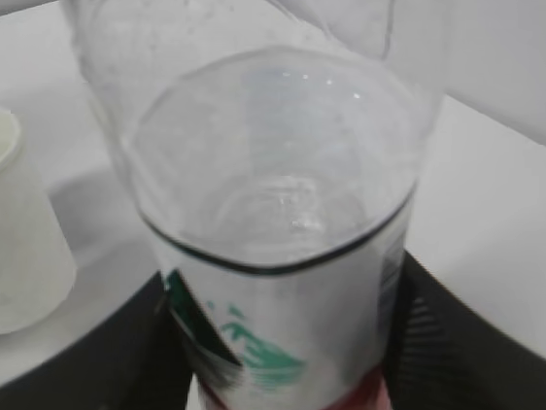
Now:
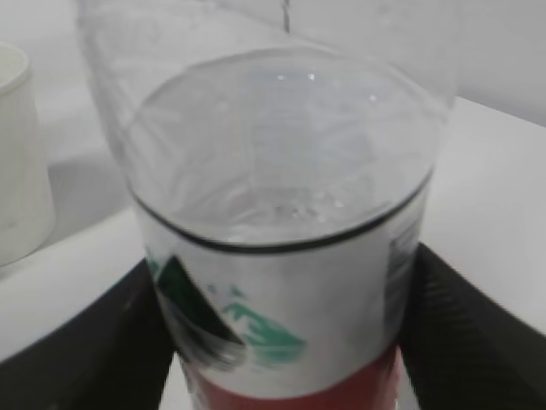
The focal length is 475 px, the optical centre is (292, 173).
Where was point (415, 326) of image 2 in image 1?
on the gripper
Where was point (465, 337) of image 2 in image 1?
on the gripper
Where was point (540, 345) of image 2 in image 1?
on the gripper
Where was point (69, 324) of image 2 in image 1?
on the gripper
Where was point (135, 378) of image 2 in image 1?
on the gripper
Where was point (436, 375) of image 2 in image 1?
on the gripper
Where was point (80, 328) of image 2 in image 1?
on the gripper
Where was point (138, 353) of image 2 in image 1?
on the gripper
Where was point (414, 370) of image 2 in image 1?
on the gripper
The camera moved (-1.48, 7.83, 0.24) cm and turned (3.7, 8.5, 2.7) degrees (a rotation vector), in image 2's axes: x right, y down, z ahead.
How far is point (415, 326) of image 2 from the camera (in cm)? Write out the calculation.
Same point in image 1: it moves with the camera, so can't triangulate
Depth by eye ≈ 10.6 cm
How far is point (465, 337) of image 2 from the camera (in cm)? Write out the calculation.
Same point in image 1: it moves with the camera, so can't triangulate
Depth by eye ≈ 8.1 cm
